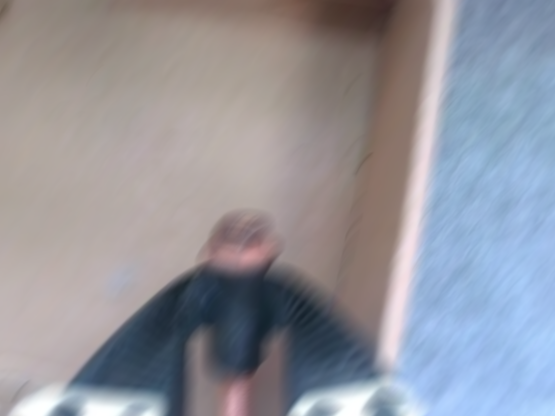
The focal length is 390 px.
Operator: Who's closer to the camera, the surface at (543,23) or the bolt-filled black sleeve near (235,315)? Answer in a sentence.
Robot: The bolt-filled black sleeve near (235,315) is nearer.
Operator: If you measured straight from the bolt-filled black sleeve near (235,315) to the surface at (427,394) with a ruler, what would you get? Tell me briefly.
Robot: Estimated: 9.3cm.
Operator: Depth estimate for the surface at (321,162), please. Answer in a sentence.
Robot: It's 16.9cm away.
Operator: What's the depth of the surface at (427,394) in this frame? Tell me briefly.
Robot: Roughly 15.4cm.
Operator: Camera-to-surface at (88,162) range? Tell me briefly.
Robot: About 18.1cm.
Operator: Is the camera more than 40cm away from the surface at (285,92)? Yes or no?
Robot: no
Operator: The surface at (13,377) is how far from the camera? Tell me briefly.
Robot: About 17.2cm.
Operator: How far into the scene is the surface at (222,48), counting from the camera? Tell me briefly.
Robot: Roughly 17.7cm from the viewpoint.
